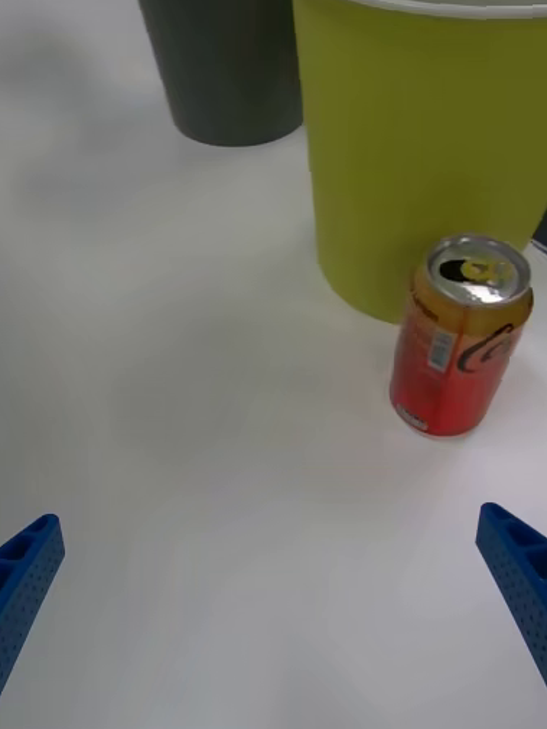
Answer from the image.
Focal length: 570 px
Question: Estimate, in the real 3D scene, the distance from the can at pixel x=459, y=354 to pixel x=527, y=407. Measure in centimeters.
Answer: Best guess: 11.9 cm.

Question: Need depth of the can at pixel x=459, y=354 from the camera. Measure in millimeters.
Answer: Somewhere near 299 mm.

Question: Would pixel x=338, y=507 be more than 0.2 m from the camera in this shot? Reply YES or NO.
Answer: YES

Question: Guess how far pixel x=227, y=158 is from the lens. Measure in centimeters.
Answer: The camera is 60.1 cm from pixel x=227, y=158.

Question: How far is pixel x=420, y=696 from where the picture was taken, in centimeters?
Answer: I'd estimate 28.4 cm.

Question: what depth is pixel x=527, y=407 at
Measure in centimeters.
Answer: 38.5 cm from the camera.

